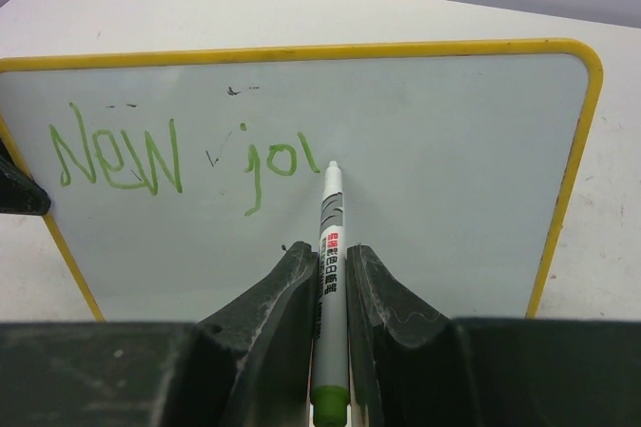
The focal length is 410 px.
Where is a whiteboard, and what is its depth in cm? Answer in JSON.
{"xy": [175, 145], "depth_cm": 22.0}
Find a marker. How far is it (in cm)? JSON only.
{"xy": [329, 394], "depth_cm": 9.3}
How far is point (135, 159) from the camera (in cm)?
22.6
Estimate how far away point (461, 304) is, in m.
0.264
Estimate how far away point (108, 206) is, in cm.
24.4
